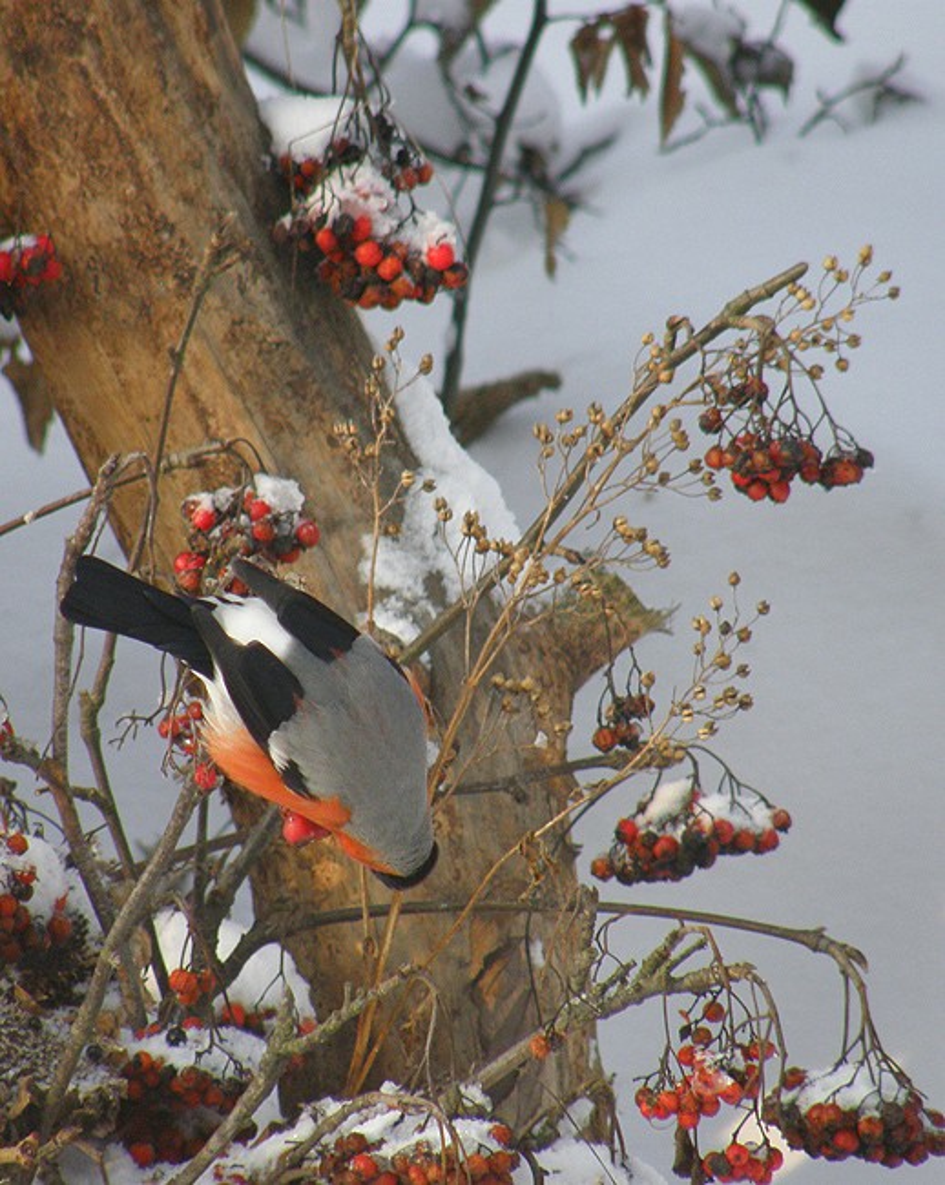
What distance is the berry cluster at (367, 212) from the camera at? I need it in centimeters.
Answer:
82.8 cm
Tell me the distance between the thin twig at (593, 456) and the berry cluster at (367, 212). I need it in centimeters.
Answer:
15.9 cm
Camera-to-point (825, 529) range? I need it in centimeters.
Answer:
118.6 cm
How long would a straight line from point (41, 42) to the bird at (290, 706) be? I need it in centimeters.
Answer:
28.5 cm
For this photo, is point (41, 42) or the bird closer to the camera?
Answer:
the bird
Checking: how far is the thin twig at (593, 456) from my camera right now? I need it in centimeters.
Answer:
72.7 cm
